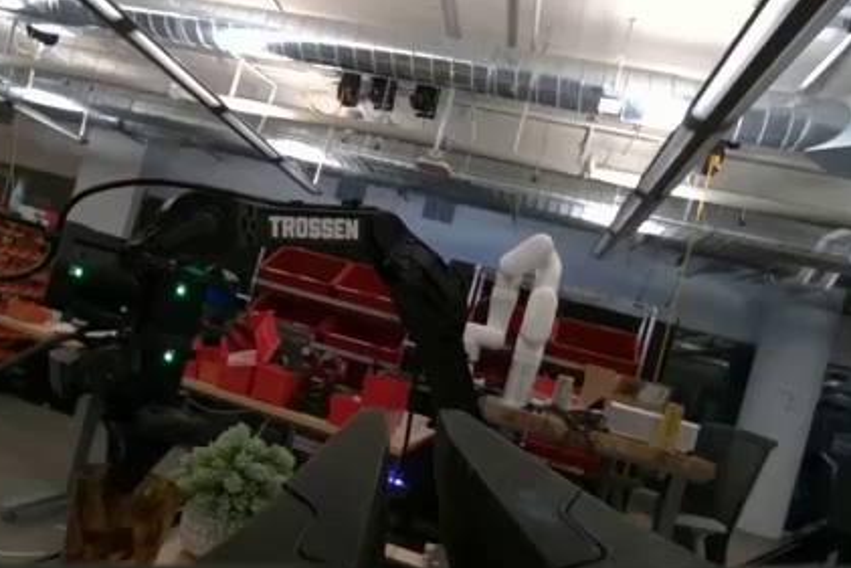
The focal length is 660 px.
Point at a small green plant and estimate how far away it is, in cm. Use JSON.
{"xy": [233, 474], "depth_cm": 70.9}
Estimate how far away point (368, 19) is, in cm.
376.1
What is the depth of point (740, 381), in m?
4.82
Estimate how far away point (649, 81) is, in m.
3.36
